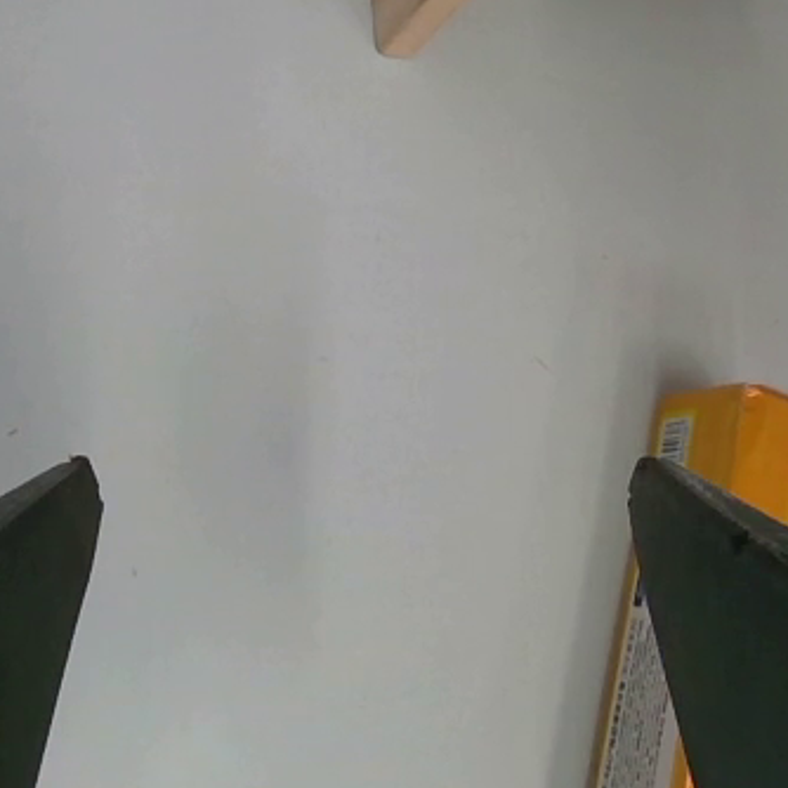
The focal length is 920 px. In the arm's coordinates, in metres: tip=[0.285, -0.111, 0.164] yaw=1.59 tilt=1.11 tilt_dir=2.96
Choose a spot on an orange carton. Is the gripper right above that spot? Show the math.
Orange carton: at (749, 437)
Going straight down, the gripper lands at: (180, 517)
Offset right in the image ≈ 0.192 m
Offset up in the image ≈ 0.028 m
Image right, in the arm's axes = (cos(yaw), sin(yaw)) = (cos(1.59), sin(1.59)) = (-0.019, 1.000)
Image up, in the arm's axes = (-sin(yaw), cos(yaw)) = (-1.000, -0.019)
Move = offset right * image right + offset up * image up = 0.192 * (-0.019, 1.000) + 0.028 * (-1.000, -0.019) = (-0.032, 0.191) m
Goal = tip + move = (0.285, -0.111) + (-0.032, 0.191) = (0.253, 0.080) m
Length of the move = sqrt((-0.032)^2 + 0.191^2) = 0.194 m
Lined up (within 0.02 m)? 0.194 >= 0.02, so no
